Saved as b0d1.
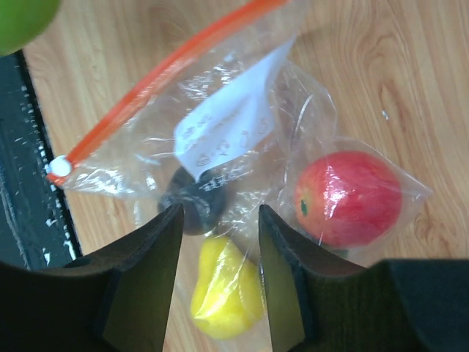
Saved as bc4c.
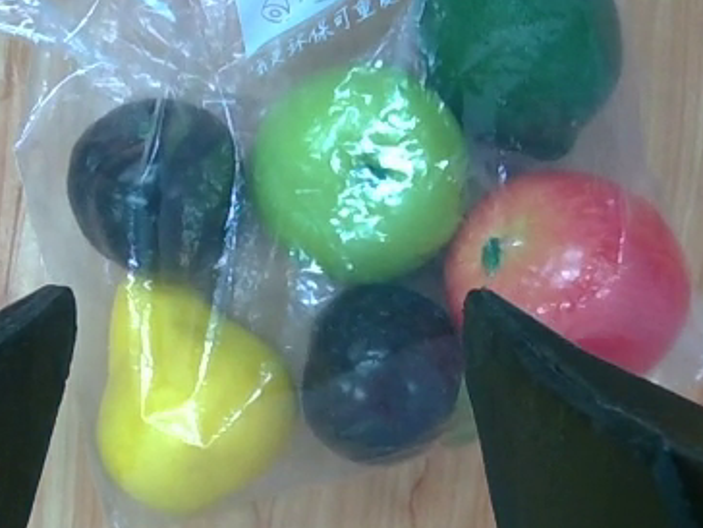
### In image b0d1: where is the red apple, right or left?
right

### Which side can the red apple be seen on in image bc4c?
right

